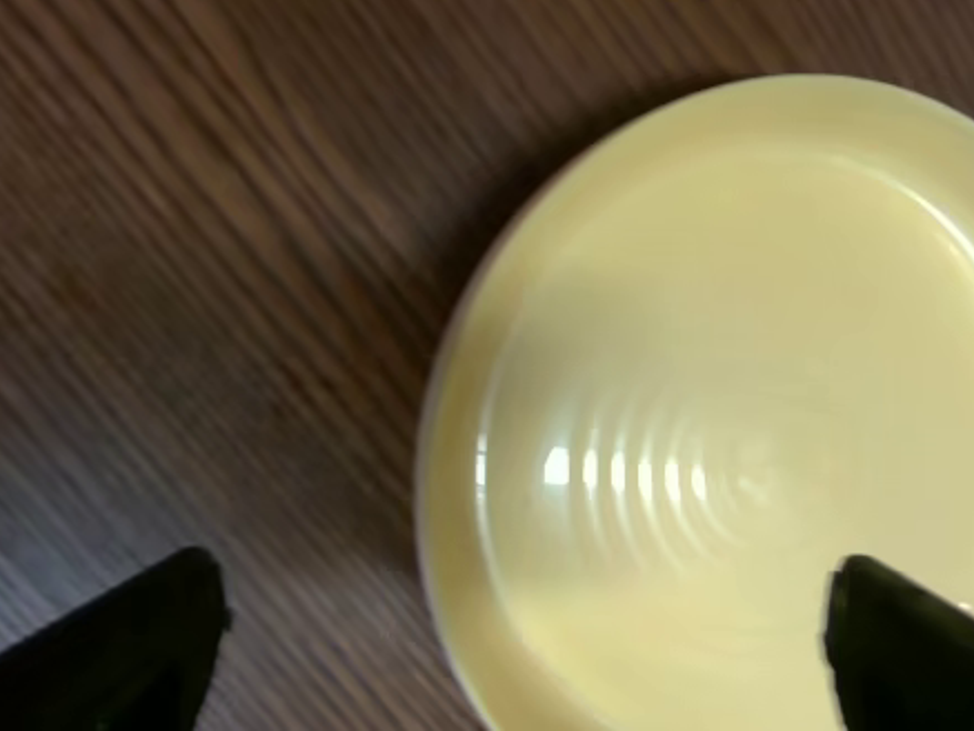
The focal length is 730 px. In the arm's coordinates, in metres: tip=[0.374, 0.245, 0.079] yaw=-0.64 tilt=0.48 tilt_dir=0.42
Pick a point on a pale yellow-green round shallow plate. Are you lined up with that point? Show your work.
Pale yellow-green round shallow plate: at (786, 372)
Going straight down, the gripper lands at: (448, 471)
Error right in the picture ≈ 0.094 m
Error up in the picture ≈ 0.019 m
Picture right, in the arm's axes = (cos(yaw), sin(yaw)) = (cos(-0.64), sin(-0.64)) = (0.802, -0.597)
Picture up, in the arm's axes = (-sin(yaw), cos(yaw)) = (0.597, 0.802)
Move = error right * picture right + error up * picture up = 0.094 * (0.802, -0.597) + 0.019 * (0.597, 0.802) = (0.087, -0.041) m
Goal = tip + move = (0.374, 0.245) + (0.087, -0.041) = (0.461, 0.204) m
Distance to move = sqrt(0.087^2 + (-0.041)^2) = 0.096 m
Lined up (within 0.02 m)? 0.096 >= 0.02, so no
